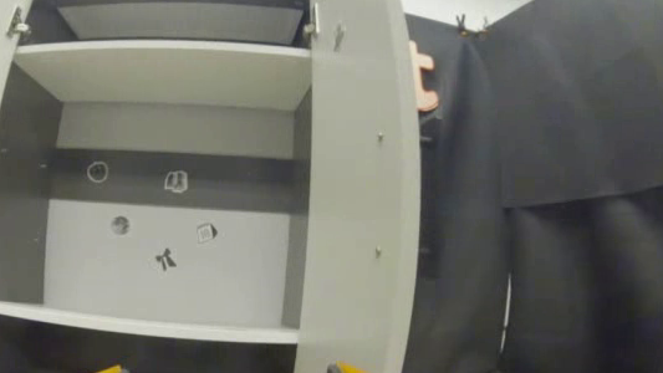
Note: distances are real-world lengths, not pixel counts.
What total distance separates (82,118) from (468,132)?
3.722 ft

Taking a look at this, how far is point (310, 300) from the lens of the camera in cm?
46.4

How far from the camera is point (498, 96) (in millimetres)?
1284

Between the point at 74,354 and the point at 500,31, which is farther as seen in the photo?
the point at 500,31

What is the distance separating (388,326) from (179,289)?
22.25 inches

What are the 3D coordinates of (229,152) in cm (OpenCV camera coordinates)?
(-20.4, -8.0, 78.5)

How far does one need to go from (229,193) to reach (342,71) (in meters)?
0.432

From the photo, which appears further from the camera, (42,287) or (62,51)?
(42,287)

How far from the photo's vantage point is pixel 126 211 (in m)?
0.707

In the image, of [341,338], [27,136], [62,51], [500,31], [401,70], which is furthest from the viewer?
[500,31]

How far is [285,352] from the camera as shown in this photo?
58.4 cm

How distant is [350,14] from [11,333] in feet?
2.385

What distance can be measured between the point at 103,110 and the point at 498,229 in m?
1.193

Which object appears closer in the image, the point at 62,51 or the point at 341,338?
the point at 341,338

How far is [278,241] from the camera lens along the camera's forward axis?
0.779 meters

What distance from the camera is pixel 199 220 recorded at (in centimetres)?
74.5

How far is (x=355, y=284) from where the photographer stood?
345 millimetres

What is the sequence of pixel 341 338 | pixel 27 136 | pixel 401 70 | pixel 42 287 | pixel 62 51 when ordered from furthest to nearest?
1. pixel 42 287
2. pixel 27 136
3. pixel 62 51
4. pixel 341 338
5. pixel 401 70

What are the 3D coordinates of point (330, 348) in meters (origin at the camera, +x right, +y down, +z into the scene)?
(0.007, 0.184, 0.373)

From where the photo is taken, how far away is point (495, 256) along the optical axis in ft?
3.989

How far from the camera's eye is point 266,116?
2.689 feet

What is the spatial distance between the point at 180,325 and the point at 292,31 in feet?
2.178

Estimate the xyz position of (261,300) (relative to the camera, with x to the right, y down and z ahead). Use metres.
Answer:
(-0.131, 0.256, 0.751)
